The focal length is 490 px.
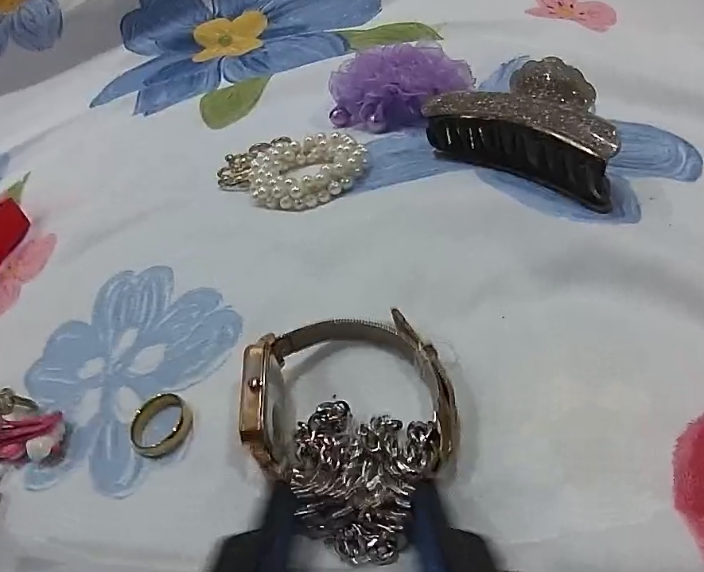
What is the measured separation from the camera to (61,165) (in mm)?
349

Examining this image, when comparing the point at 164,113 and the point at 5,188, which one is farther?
the point at 5,188

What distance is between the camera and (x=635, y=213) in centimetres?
16.7

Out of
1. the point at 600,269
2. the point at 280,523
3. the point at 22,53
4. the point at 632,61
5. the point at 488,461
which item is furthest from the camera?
the point at 22,53

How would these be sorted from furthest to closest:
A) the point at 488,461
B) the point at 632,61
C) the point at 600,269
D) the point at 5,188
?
the point at 5,188
the point at 632,61
the point at 600,269
the point at 488,461

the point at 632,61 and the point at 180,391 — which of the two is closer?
the point at 180,391

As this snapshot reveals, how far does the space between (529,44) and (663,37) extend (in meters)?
0.140

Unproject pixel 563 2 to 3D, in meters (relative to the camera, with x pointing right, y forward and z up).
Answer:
(0.188, 0.363, 0.266)

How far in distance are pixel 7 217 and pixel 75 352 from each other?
186 mm

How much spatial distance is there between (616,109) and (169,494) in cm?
28.2

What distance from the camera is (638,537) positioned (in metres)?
0.087

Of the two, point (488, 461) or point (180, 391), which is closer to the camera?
point (488, 461)

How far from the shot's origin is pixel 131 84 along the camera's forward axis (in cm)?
42.1

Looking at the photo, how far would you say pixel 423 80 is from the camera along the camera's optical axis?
9.57 inches

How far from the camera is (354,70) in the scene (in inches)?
10.35

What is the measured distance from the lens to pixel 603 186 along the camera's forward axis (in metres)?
0.167

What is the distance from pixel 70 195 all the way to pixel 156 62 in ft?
0.679

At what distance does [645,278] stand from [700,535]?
0.292 ft

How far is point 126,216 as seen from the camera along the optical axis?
0.840 feet

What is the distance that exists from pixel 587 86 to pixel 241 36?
351 mm

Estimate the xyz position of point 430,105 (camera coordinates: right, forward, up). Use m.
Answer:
(0.036, 0.214, 0.084)

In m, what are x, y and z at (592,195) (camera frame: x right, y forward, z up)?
(0.092, 0.171, 0.038)

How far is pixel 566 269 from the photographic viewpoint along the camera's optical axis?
15.4cm
